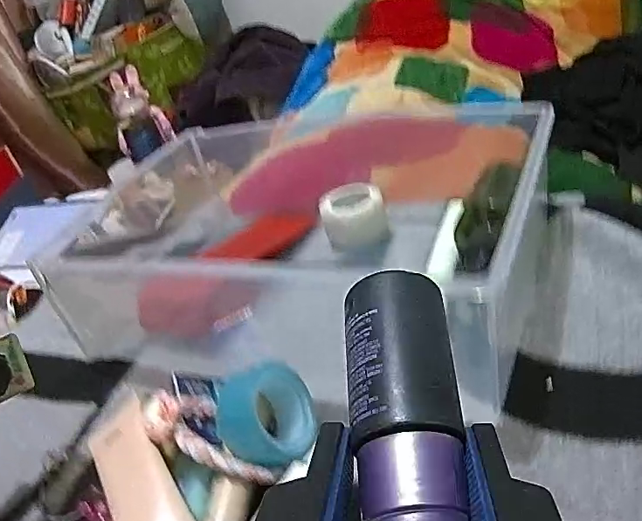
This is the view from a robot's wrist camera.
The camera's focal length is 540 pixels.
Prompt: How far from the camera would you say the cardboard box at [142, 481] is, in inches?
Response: 7.1 in

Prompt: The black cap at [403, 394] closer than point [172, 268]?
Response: Yes

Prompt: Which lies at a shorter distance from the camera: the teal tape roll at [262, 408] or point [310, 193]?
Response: The teal tape roll at [262, 408]

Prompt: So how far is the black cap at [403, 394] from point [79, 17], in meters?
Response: 2.161 m

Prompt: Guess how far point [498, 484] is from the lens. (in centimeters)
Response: 8.8 cm

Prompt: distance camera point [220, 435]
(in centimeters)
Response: 18.9 cm

